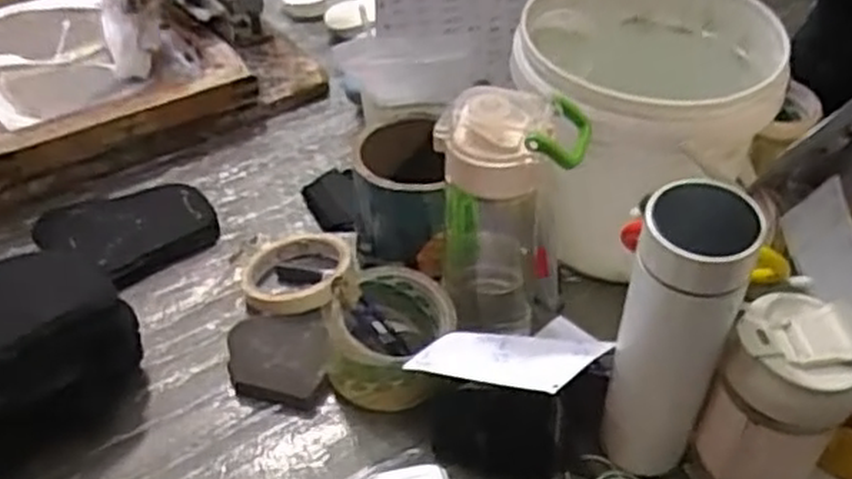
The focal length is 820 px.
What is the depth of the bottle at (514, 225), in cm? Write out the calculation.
Edges: (517, 89), (475, 331)
Actual span ≈ 18.2 cm
Span in the image = sqrt((517 - 475)^2 + (331 - 89)^2) = 246 px
Depth = focal length * actual span / span in the image = 820 * 18.2 / 246 = 60.7 cm
